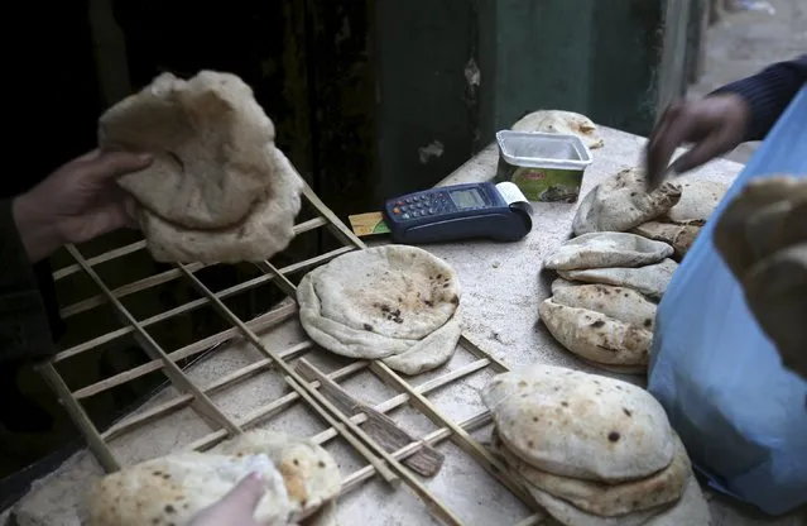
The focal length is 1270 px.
So how far away from us is the card reader terminal in this picture?

around 1.45 m

So how far away from us is the point at (x=466, y=430) in this picture?

around 1.21 m

So how far away from us is the round flatbread located at (x=205, y=170) in this picture?

around 1.26 m

So how far away from us is the point at (x=382, y=14) in this picture?

around 1.95 m

So how far away from us is the point at (x=183, y=38) in this picture?

around 1.64 m

